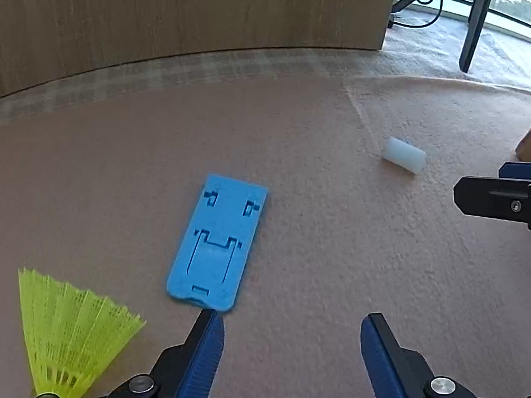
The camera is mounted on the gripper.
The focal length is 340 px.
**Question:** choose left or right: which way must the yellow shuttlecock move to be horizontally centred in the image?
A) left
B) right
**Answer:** B

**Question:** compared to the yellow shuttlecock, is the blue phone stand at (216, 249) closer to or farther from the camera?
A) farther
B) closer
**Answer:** A

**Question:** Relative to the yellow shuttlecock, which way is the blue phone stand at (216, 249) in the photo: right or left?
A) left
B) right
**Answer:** B

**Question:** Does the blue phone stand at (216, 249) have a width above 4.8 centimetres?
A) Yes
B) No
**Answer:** B

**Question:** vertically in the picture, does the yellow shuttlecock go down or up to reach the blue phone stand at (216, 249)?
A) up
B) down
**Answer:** A

